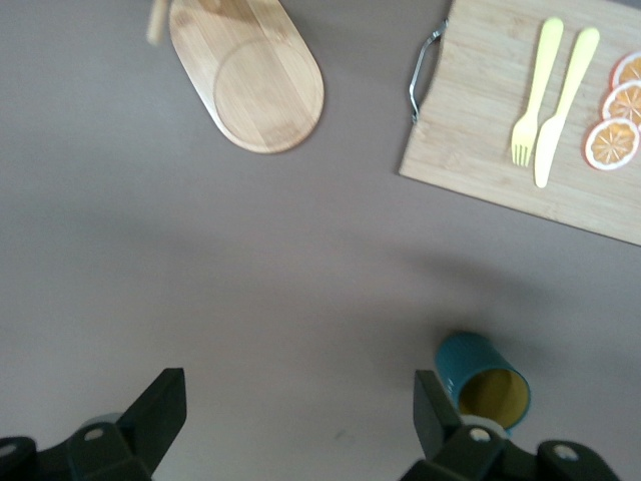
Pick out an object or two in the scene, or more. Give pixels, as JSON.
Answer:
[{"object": "cup", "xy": [483, 380]}]

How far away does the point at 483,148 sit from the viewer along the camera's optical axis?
1.477 feet

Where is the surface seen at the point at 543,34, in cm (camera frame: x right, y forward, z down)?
(24.1, 42.1, -23.0)

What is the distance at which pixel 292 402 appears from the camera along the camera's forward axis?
0.529 metres

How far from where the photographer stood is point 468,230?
48.3 centimetres

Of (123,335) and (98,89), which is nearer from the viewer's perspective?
(98,89)

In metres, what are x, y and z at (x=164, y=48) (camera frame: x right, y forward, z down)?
(-0.189, 0.458, -0.233)

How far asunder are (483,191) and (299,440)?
41.0 cm

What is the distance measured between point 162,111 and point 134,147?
57 millimetres

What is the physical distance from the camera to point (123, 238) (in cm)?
49.8

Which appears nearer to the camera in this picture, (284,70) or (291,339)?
(284,70)

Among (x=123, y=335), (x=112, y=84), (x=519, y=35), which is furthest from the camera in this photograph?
(x=123, y=335)

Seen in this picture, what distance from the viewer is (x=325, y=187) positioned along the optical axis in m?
0.480

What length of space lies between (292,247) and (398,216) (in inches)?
5.39

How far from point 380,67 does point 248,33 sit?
15.6 cm

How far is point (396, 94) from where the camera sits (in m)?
0.458

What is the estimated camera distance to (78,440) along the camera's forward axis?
0.102 metres

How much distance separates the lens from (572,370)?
20.05 inches
